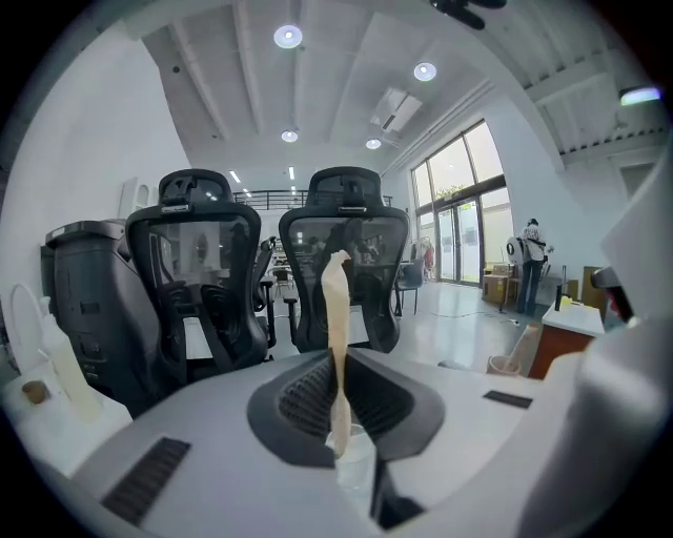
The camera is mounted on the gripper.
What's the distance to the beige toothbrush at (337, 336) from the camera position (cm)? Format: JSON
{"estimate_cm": 9.4}
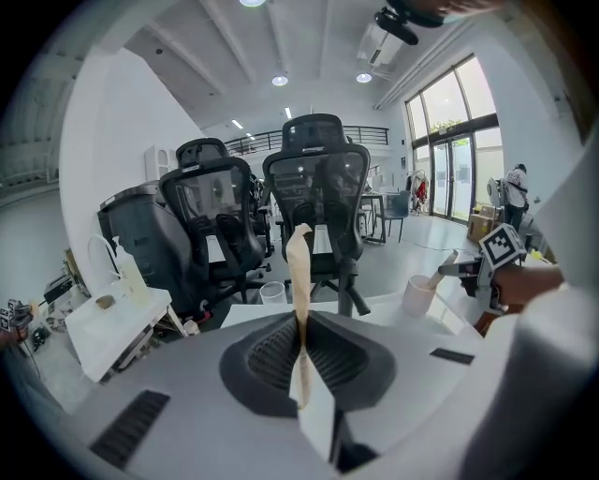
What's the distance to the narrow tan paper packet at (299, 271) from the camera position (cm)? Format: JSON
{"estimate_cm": 9.1}
